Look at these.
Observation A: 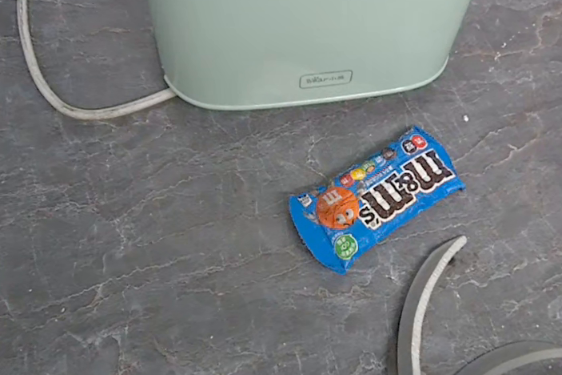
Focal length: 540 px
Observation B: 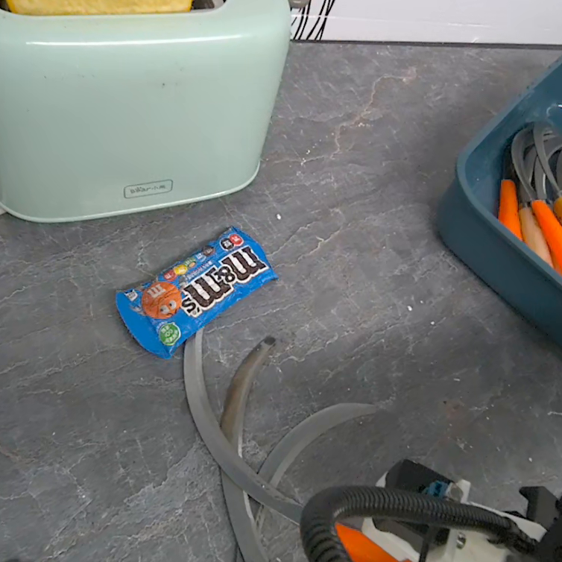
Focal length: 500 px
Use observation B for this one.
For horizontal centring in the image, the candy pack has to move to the right.
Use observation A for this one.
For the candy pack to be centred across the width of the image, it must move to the left.
